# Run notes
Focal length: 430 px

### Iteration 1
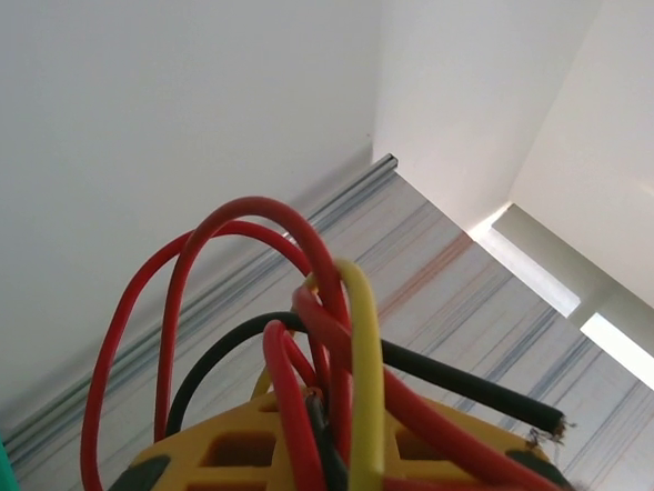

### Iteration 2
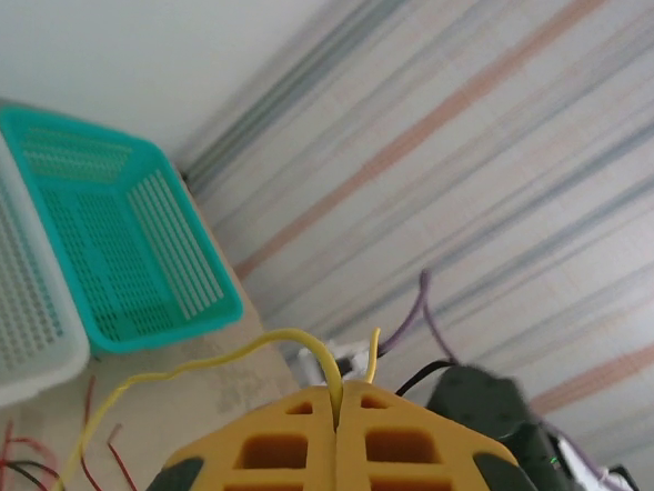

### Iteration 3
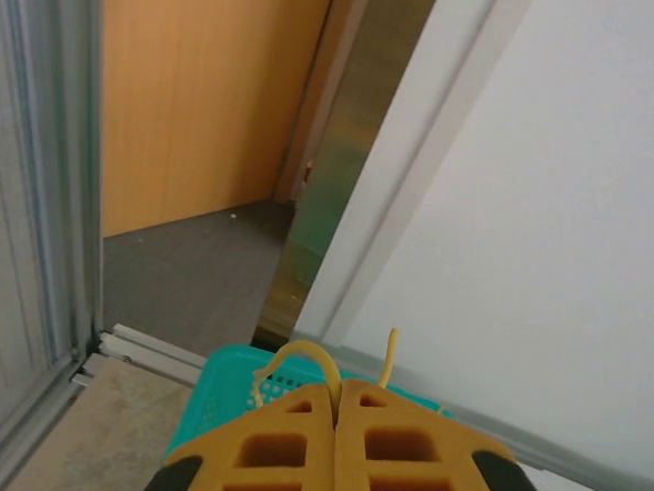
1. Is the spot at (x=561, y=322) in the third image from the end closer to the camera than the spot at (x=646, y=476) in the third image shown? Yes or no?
no

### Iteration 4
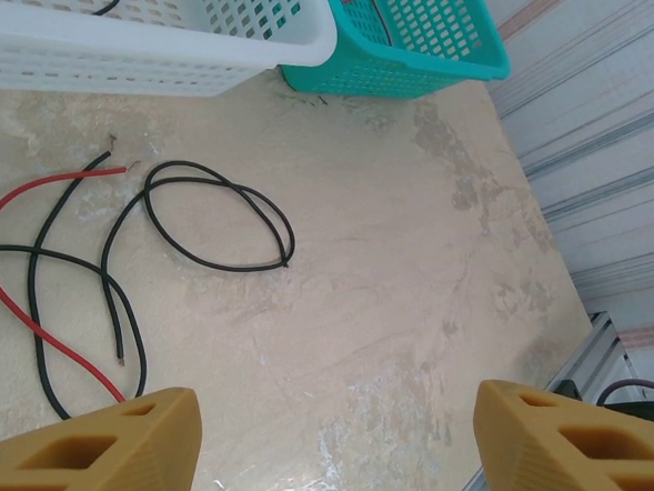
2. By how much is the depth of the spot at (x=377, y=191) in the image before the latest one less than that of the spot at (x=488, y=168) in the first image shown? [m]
1.318

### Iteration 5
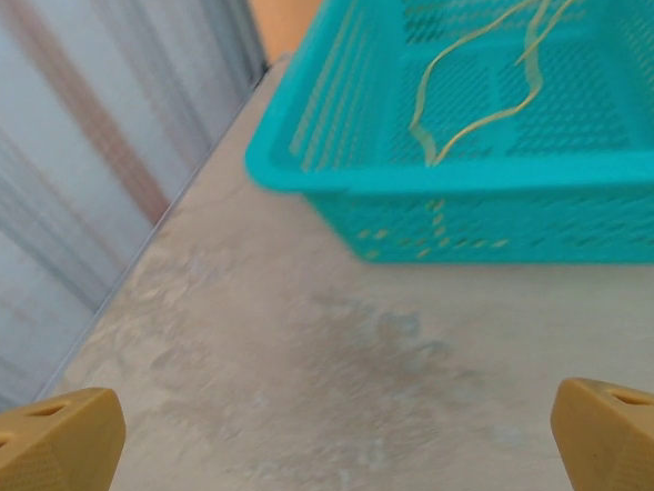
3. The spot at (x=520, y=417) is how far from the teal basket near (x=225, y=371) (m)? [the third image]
0.394
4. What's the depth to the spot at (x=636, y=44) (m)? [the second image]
0.672
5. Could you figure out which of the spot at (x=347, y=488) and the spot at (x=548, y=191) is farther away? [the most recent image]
spot at (x=347, y=488)
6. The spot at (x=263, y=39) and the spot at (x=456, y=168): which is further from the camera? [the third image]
spot at (x=263, y=39)
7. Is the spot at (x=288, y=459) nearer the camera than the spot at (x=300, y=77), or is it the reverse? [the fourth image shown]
spot at (x=288, y=459)
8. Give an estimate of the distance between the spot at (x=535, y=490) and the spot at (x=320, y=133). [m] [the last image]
0.227
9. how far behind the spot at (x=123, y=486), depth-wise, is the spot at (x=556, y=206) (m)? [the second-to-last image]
0.633
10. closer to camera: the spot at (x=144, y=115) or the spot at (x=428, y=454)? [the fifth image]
spot at (x=428, y=454)
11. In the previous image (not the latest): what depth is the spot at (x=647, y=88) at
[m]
0.580
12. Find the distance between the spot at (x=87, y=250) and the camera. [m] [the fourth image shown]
0.249
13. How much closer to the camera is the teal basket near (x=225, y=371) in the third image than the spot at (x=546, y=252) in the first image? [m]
1.962
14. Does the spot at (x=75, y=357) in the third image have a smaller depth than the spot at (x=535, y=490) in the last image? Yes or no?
no
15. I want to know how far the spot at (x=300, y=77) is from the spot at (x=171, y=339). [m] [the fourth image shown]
0.242
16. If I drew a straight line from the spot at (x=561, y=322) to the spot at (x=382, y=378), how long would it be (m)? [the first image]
0.911
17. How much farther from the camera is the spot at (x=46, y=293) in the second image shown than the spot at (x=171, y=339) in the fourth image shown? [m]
0.189
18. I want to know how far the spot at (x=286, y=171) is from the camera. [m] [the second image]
0.923
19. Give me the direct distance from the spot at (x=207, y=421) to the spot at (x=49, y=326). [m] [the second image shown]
0.280
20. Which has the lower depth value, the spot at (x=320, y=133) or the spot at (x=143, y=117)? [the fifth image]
spot at (x=320, y=133)
